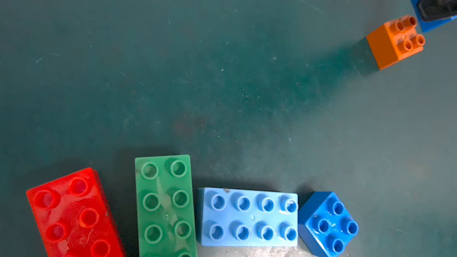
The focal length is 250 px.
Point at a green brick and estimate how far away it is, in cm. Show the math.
Pixel: (165, 217)
Edges: (137, 219), (194, 216)
Size in pixels = √((194 - 137)² + (219 - 216)²) = 57 px
Actual size ≈ 3.1 cm
Depth = focal length · actual size / size in pixels = 250 · 3.1 / 57 = 13.6 cm
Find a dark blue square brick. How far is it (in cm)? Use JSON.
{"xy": [328, 225], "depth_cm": 16.3}
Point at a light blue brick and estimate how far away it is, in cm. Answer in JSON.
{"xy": [249, 217], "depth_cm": 15.3}
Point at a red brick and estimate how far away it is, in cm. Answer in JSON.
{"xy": [79, 233], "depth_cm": 12.9}
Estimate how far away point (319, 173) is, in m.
0.19
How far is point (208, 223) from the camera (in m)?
0.15
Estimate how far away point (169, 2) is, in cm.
17.7
